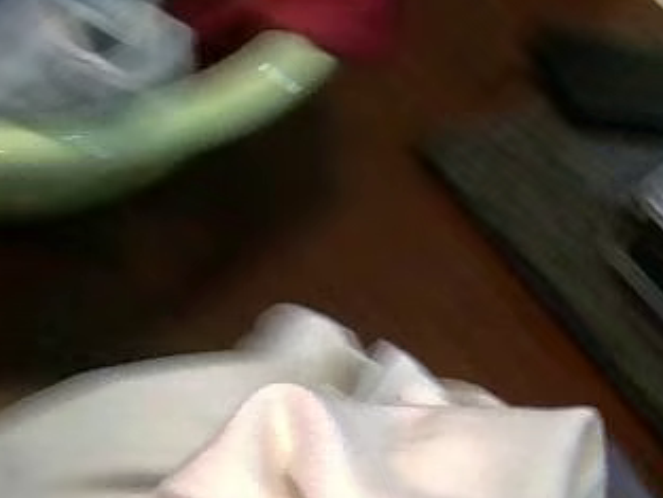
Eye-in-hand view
> What depth would a depth sensor at the camera report for pixel column 488, row 329?
(A) 0.537 meters
(B) 0.888 meters
(C) 0.196 meters
(D) 0.324 meters
D
> Depth reading at pixel column 647, row 456?
(A) 0.300 meters
(B) 0.100 meters
(C) 0.173 meters
(D) 0.520 meters
A
> When you look at this picture and think about how far things are from the camera, which would you say is nearer, pixel column 462, row 94 or pixel column 420, row 259?
(A) pixel column 420, row 259
(B) pixel column 462, row 94
A
> Pixel column 545, row 130 — depth?
(A) 0.407 meters
(B) 1.271 meters
(C) 0.719 meters
A
